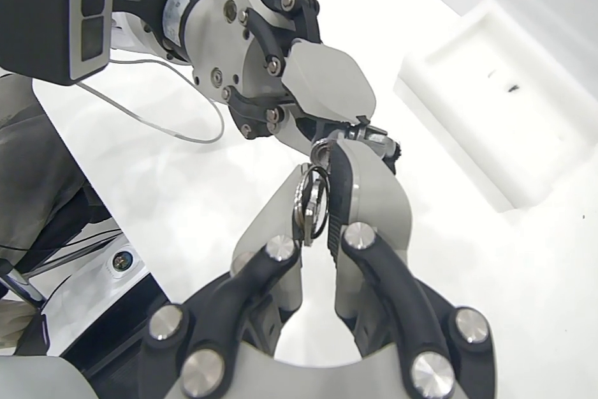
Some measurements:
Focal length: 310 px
Q: Along the viewing direction, how far away is the shallow white foam tray @ [503, 106]?
(A) 0.426m (B) 0.910m
A: (A) 0.426m
Q: the shallow white foam tray @ [503, 106] how wide
(A) 0.248m (B) 0.523m
A: (A) 0.248m
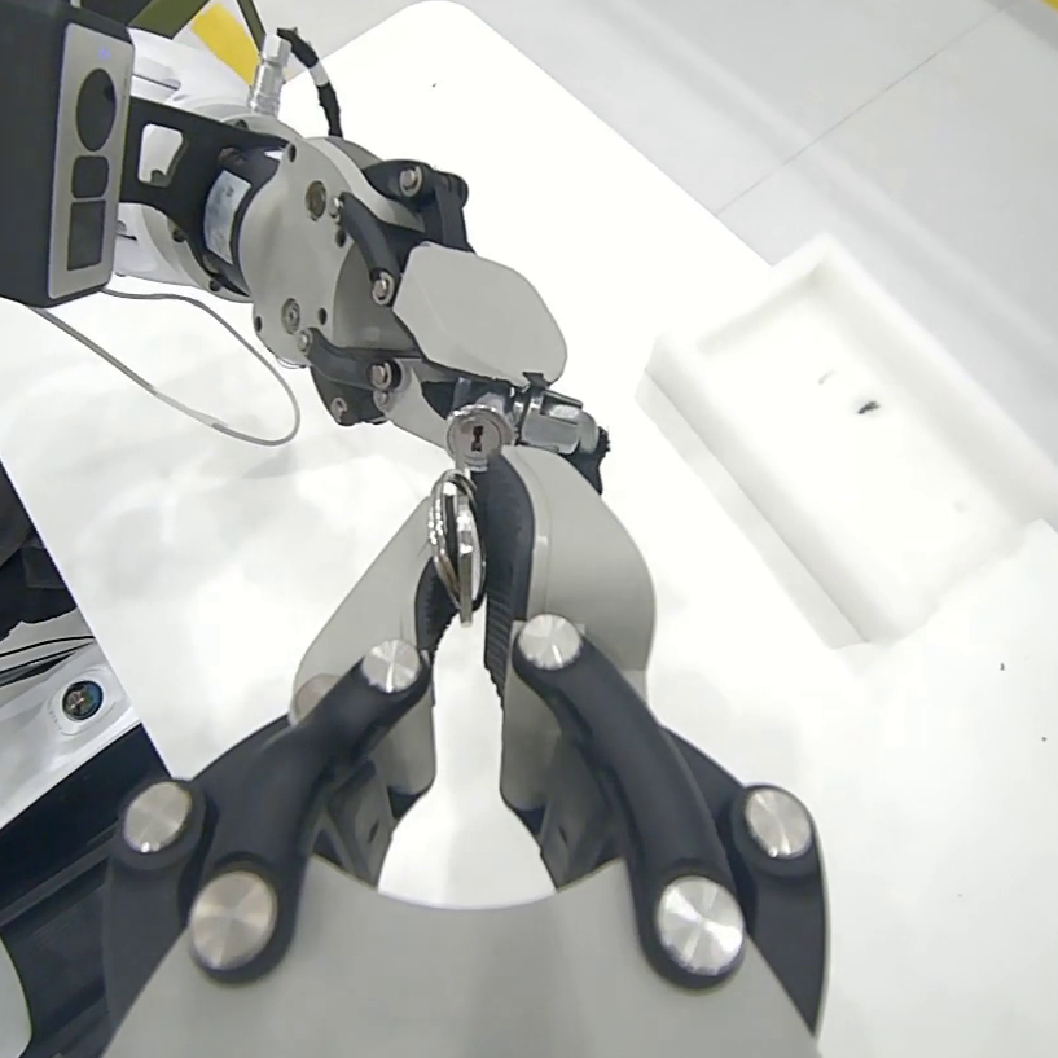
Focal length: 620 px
Q: Along the viewing direction, how far away is the shallow white foam tray?
(A) 0.434m (B) 0.794m (C) 1.453m (D) 0.237m
A: (A) 0.434m
